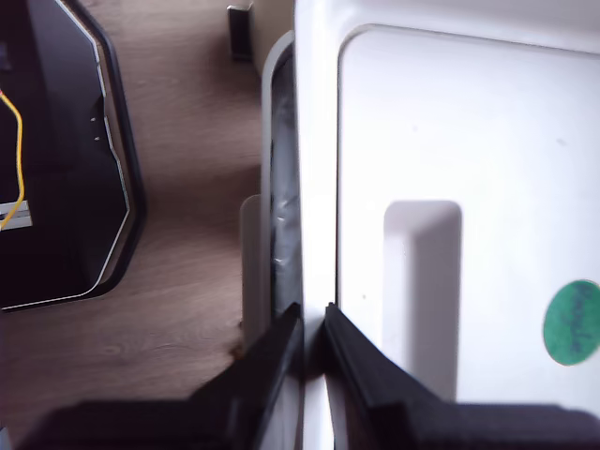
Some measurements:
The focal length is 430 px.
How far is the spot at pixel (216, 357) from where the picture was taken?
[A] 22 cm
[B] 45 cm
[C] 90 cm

[C]

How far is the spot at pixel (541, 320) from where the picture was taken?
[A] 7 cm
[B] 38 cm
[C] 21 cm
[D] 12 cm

[C]

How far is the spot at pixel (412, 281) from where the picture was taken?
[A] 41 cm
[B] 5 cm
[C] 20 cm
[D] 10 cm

[C]

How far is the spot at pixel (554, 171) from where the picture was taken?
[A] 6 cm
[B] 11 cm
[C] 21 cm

[C]

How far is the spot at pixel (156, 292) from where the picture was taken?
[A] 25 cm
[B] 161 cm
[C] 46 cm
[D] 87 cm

[D]

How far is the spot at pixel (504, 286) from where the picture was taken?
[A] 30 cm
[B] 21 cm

[B]

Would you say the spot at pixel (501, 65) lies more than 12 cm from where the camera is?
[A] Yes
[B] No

[A]

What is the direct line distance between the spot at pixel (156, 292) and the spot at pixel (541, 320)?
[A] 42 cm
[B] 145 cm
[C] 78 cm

[C]

